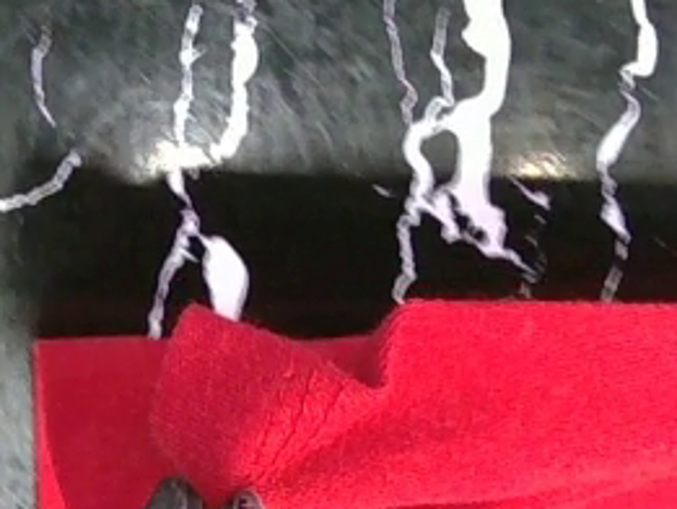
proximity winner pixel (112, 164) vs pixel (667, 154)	pixel (112, 164)
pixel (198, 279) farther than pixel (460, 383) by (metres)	0.046
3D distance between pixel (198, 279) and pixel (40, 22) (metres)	0.059
